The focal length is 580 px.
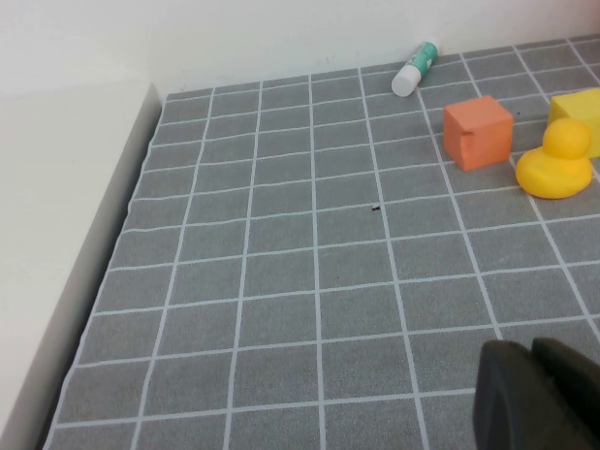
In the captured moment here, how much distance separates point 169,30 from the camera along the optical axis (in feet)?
2.047

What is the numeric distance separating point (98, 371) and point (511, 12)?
0.510 meters

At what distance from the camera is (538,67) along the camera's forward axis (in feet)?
1.878

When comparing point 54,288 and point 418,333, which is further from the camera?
point 54,288

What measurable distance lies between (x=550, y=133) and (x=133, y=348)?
0.318 m

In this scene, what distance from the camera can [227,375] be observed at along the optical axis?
343mm

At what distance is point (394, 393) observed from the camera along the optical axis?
317 mm

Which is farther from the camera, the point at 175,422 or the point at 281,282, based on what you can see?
the point at 281,282

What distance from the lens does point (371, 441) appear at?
0.297 meters

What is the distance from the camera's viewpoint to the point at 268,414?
12.56 inches

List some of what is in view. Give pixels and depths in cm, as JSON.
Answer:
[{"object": "cream ledge", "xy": [55, 276], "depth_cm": 42.6}]

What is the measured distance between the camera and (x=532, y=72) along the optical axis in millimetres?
568

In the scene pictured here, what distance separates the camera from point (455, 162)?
473mm

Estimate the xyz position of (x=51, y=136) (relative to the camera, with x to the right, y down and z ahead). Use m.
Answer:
(-0.254, -0.091, 0.602)

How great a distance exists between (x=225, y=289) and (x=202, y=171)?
161 millimetres

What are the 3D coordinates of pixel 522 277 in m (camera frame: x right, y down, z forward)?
(0.138, 0.033, 0.366)

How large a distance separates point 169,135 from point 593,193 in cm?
38.5

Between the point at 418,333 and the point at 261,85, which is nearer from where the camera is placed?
the point at 418,333
